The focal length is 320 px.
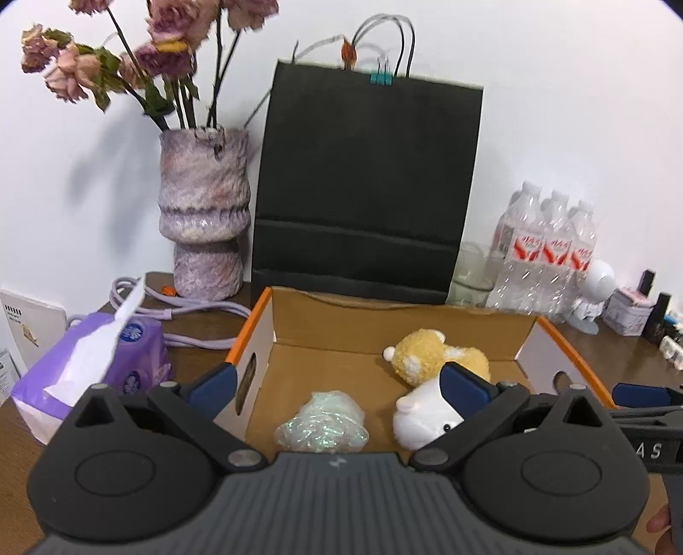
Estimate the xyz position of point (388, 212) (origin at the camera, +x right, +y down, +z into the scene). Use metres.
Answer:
(0.059, -0.088, 0.371)

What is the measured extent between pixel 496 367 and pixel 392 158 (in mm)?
286

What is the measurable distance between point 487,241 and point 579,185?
0.222 m

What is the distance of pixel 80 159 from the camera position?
1.476 feet

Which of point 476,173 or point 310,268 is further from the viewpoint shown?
point 476,173

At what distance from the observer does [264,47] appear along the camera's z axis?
37.8 cm

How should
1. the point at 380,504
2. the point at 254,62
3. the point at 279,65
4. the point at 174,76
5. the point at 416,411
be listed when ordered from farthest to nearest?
the point at 254,62, the point at 279,65, the point at 174,76, the point at 416,411, the point at 380,504

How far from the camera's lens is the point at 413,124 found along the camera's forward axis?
1.087 feet

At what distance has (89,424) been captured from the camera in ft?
0.211

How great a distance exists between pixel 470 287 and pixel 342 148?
278 millimetres

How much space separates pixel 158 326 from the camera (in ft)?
0.833

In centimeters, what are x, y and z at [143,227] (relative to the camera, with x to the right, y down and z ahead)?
(-36.4, -11.0, 50.7)

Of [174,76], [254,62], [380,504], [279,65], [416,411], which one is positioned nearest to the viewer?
[380,504]

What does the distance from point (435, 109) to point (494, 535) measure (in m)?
0.387

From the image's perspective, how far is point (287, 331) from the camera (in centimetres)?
35.8

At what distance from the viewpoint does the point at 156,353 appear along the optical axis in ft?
0.815

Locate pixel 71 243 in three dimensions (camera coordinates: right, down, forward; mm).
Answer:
(-602, -96, 525)

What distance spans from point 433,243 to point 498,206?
0.191 meters

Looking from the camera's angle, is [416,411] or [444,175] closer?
[416,411]

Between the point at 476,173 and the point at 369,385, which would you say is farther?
the point at 476,173

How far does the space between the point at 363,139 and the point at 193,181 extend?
212mm

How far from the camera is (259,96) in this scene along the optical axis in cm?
41.2

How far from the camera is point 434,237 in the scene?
14.71 inches
